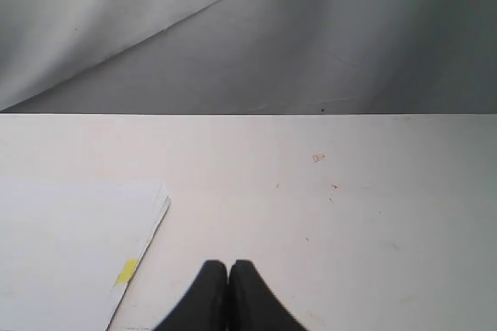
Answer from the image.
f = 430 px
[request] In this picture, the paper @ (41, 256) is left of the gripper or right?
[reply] That's left.
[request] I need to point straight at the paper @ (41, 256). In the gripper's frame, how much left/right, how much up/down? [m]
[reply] You'd move 0.164m to the left and 0.120m down.
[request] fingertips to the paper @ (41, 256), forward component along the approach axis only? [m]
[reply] Looks like 0.256m.
